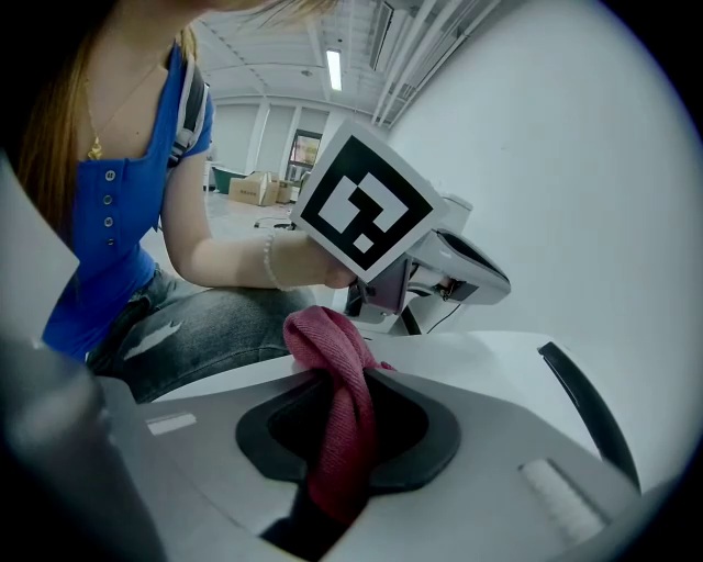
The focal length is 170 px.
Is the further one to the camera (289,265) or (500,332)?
(500,332)

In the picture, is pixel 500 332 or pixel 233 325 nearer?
pixel 233 325

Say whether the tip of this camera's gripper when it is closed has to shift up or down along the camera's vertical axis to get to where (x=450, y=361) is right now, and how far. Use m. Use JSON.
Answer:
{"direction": "down", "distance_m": 0.023}

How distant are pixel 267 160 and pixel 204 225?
5339 mm

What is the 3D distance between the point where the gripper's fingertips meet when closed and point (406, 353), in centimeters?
7.4

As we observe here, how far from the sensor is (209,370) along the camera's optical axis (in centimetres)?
12.6

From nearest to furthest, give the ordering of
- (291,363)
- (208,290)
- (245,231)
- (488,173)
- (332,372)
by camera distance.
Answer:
(332,372) < (291,363) < (208,290) < (488,173) < (245,231)

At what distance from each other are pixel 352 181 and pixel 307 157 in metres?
5.12

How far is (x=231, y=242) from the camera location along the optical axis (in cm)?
15.9

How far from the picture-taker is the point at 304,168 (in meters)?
3.81

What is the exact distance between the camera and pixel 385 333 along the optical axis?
2.852ft

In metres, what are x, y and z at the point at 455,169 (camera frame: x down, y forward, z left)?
(-0.711, 0.794, -0.635)

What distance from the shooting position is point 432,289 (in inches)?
5.06

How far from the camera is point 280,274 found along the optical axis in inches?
5.53

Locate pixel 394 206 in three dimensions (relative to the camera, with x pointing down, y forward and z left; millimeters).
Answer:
(-36, 71, -20)

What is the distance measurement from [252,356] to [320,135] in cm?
535.4

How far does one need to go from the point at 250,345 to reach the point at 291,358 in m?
0.06

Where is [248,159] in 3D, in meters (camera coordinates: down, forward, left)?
(-3.569, 3.579, 2.889)

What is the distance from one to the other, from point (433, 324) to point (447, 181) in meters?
0.88

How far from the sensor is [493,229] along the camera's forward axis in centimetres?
51.0

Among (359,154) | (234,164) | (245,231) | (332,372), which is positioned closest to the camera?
(359,154)

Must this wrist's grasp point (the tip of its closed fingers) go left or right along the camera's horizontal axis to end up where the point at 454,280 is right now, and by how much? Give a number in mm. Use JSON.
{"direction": "right", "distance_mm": 89}

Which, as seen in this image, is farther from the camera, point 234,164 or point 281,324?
point 234,164

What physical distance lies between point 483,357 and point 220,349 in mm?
282

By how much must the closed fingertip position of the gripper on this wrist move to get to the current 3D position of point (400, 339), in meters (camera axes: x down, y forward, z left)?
(0.003, 0.058, -0.058)

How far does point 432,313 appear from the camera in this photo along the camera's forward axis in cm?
77.7

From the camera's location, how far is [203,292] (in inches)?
6.67
